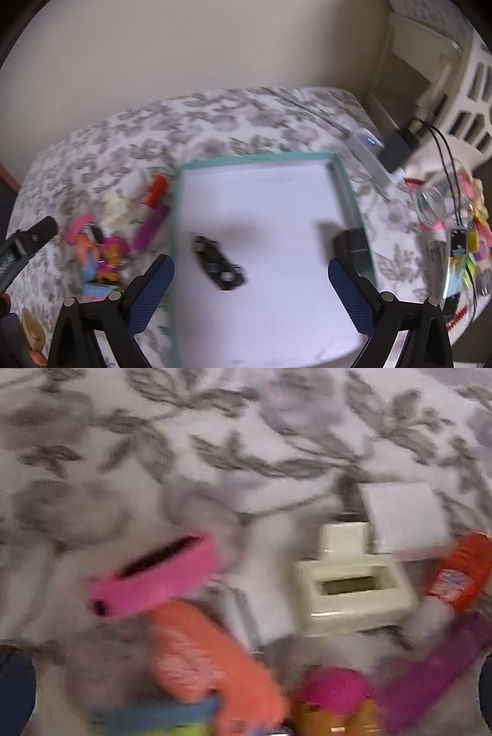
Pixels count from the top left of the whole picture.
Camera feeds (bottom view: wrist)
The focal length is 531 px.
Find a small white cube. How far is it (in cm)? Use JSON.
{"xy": [399, 516], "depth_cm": 26.7}
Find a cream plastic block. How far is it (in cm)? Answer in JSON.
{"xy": [352, 589], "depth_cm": 24.6}
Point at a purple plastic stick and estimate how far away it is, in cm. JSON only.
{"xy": [438, 666], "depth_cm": 24.0}
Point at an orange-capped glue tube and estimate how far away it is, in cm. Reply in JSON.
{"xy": [459, 572], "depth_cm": 26.0}
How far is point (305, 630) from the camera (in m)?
0.247
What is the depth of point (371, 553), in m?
0.262
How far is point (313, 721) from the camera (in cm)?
20.2
